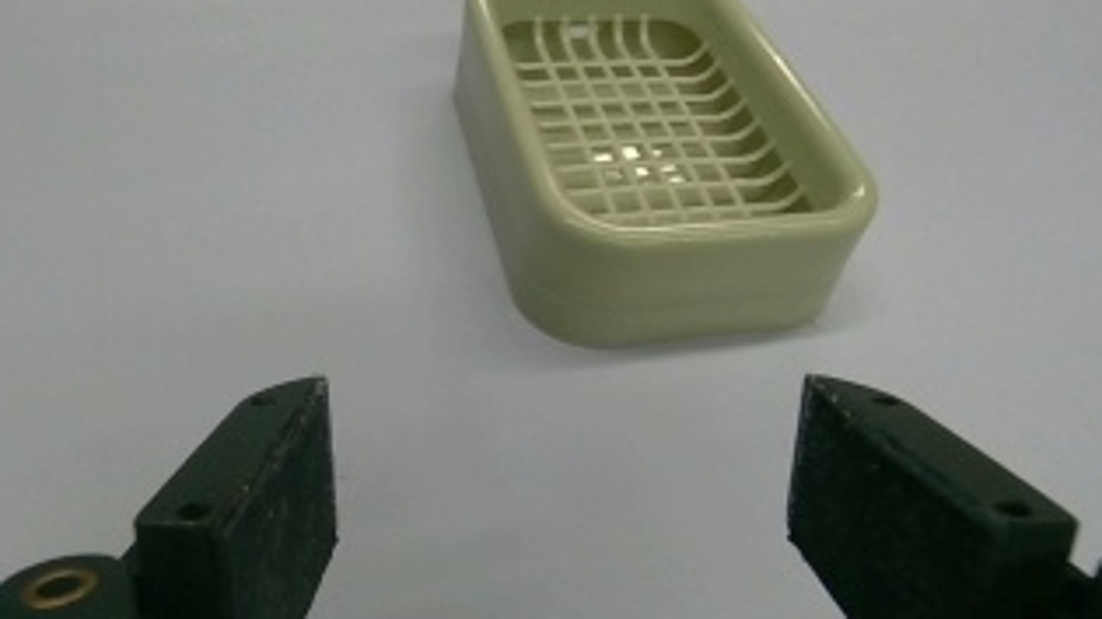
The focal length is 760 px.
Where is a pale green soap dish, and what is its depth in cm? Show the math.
Position in the image: (673, 180)
Endpoints: (477, 168), (836, 128)
Apparent span = sqrt((836 - 477)^2 + (168 - 128)^2) = 361 px
True span: about 9.2 cm
Distance from the camera = focal length * true span / apparent span = 760 * 9.2 / 361 = 19.4 cm
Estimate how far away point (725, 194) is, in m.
0.201
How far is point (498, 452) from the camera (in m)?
0.165
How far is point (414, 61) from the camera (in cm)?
25.2
